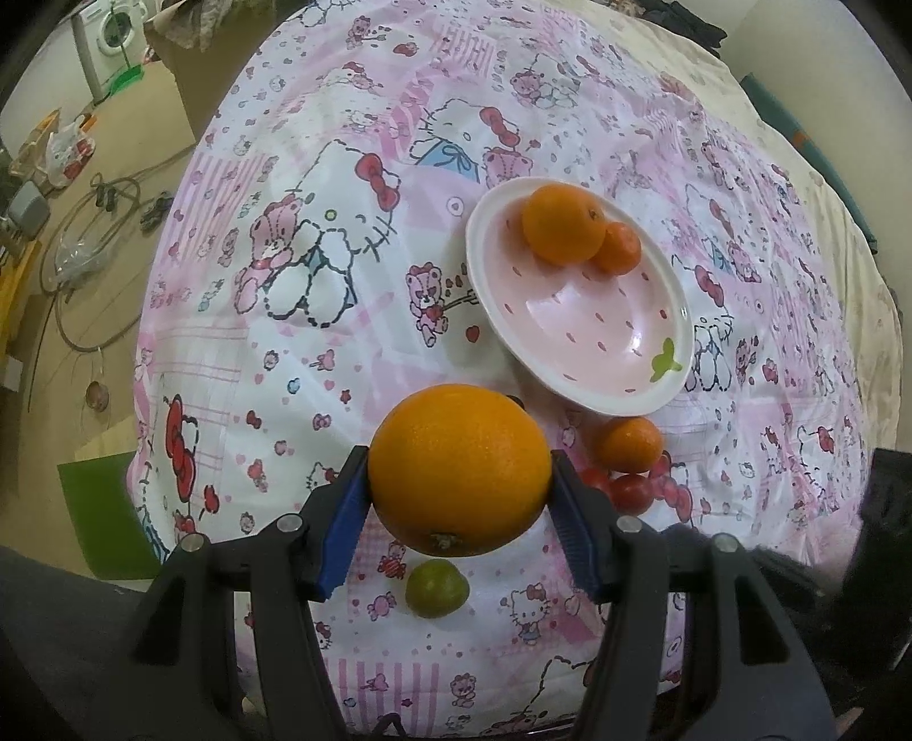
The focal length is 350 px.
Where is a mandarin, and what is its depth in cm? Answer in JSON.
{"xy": [457, 461], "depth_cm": 9.0}
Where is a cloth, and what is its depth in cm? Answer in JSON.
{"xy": [337, 176], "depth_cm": 19.2}
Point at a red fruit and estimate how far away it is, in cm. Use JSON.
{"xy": [631, 492], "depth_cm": 19.1}
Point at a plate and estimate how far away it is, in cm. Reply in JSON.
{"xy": [609, 343], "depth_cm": 24.4}
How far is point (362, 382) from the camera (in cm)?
17.8
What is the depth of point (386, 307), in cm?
19.3
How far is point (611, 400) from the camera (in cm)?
20.2
